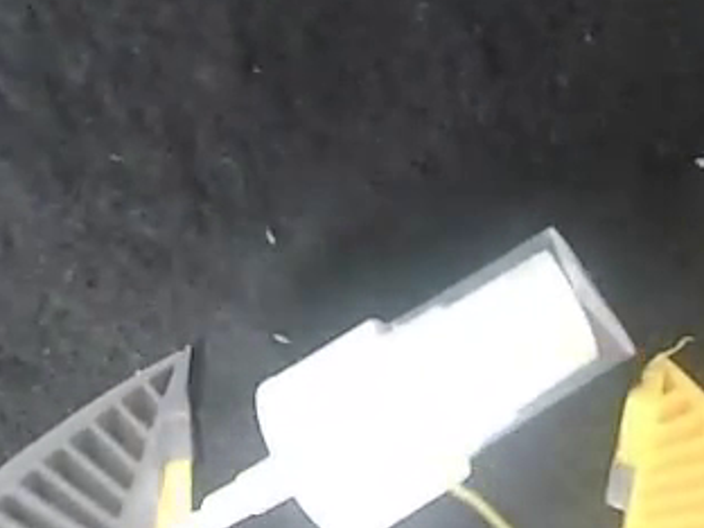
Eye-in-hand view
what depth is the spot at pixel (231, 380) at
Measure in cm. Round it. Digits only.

15

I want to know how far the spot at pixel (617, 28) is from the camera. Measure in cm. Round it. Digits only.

12

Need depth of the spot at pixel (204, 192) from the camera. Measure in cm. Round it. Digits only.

14

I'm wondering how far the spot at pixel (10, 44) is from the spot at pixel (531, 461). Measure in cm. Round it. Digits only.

9

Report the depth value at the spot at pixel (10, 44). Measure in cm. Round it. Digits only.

14

